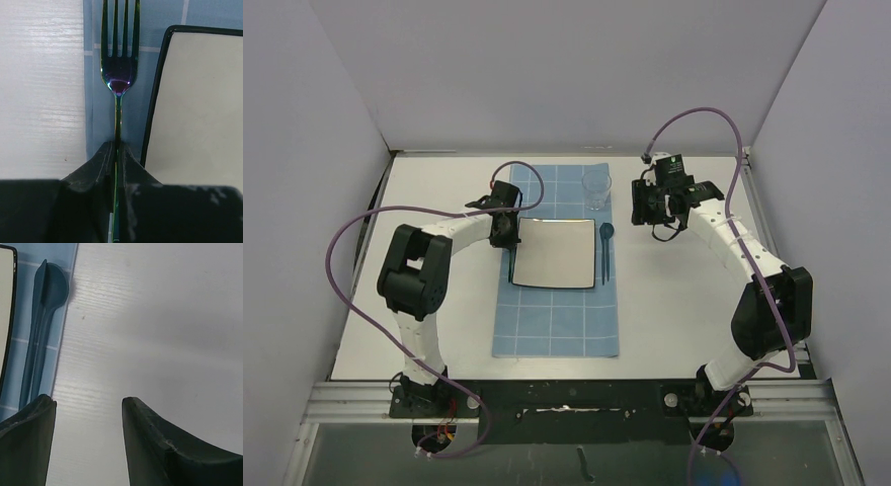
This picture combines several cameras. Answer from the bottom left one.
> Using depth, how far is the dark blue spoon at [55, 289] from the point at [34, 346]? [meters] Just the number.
0.065
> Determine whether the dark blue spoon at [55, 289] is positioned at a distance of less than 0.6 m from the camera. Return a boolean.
true
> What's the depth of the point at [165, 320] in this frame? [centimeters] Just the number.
28.7
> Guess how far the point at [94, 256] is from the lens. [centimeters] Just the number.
27.5
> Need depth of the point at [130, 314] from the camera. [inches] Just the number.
11.2
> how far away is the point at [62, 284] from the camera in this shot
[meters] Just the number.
0.266
